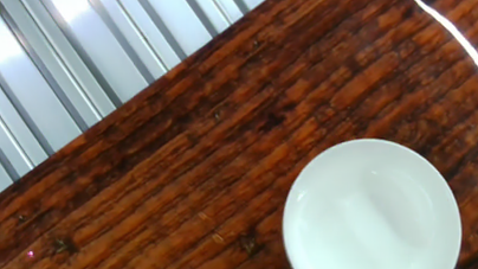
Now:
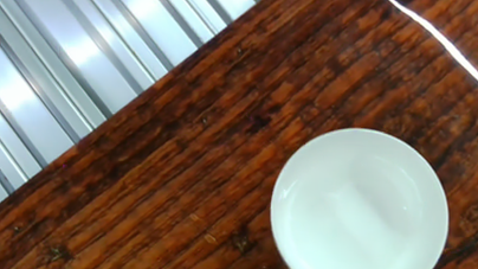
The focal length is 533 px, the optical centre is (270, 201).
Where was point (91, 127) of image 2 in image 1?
[100, 116]
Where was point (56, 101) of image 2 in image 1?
[63, 86]
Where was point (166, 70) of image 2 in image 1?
[178, 59]
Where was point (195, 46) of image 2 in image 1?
[210, 36]
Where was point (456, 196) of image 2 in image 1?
[467, 208]
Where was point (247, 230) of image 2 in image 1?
[256, 232]
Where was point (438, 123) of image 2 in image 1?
[454, 132]
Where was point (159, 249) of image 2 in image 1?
[166, 246]
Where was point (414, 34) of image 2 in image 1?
[435, 36]
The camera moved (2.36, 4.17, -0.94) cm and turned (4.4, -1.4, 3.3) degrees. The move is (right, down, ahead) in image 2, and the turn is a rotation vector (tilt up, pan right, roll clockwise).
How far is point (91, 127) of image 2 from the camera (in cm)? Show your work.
Match in image 1: (100, 116)
Lens distortion: small
Without the rotation = (100, 116) rotated by (-4.4, 1.4, -3.3) degrees = (112, 167)
Shift in y = 167 - 127 = 40 px
Pixels from centre = 167 - 201 = -34 px
Depth = (focal length × move down - pixels from centre × move ahead) / shift = (533 × 4.17 - (-34) × (-0.94)) / 40 = (2222.61 - 31.96) / 40 = 2190.65 / 40 = 54.8 cm
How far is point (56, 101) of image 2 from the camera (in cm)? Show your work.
Match in image 1: (63, 86)
Lens distortion: small
Without the rotation = (63, 86) rotated by (-4.4, 1.4, -3.3) degrees = (75, 140)
Shift in y = 140 - 101 = 39 px
Pixels from centre = 140 - 201 = -61 px
Depth = (focal length × move down - pixels from centre × move ahead) / shift = (533 × 4.17 - (-61) × (-0.94)) / 39 = (2222.61 - 57.34) / 39 = 2165.27 / 39 = 55.5 cm
